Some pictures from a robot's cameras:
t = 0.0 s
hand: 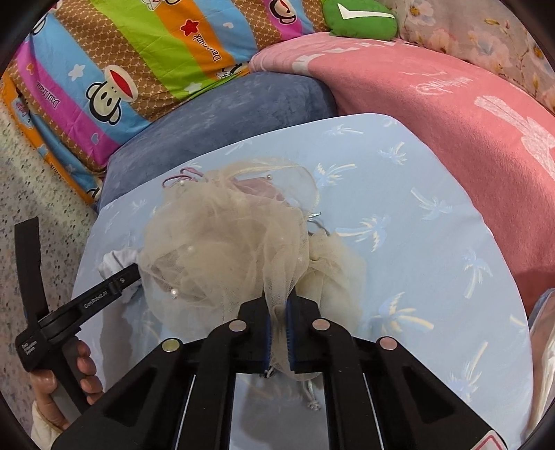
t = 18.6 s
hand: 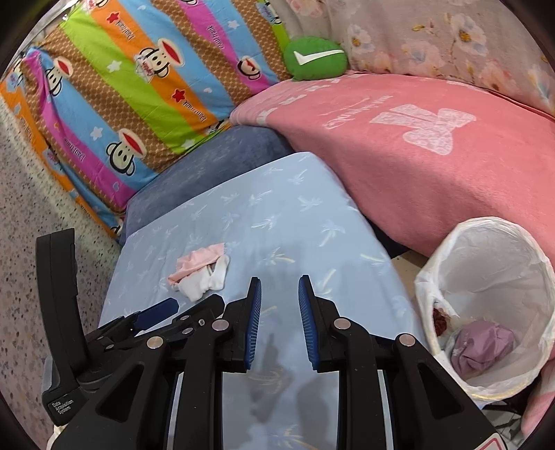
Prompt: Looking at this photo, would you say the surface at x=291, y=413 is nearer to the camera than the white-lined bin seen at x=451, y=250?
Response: yes

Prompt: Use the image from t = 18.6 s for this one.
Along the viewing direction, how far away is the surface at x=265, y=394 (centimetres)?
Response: From where the picture was taken, the surface at x=265, y=394 is about 19.8 cm away.

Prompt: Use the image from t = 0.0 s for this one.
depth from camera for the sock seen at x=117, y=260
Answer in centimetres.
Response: The sock seen at x=117, y=260 lies at roughly 18.8 cm from the camera.

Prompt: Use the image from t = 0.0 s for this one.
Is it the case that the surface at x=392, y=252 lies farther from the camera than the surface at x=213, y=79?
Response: no

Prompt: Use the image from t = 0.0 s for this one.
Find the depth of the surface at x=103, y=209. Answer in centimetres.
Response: The camera is separated from the surface at x=103, y=209 by 39.5 cm.

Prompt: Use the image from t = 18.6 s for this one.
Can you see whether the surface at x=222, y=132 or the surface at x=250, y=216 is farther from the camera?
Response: Of the surface at x=222, y=132 and the surface at x=250, y=216, the more remote from the camera is the surface at x=222, y=132.

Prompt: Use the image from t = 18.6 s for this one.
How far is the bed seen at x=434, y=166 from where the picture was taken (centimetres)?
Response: The range from the camera to the bed seen at x=434, y=166 is 28.4 cm.

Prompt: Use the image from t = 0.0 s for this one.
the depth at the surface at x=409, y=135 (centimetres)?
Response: The camera sees the surface at x=409, y=135 at a depth of 25.2 cm.

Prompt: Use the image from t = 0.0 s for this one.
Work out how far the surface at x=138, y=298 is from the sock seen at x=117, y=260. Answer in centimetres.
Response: The 3D distance between the surface at x=138, y=298 and the sock seen at x=117, y=260 comes to 5.7 cm.

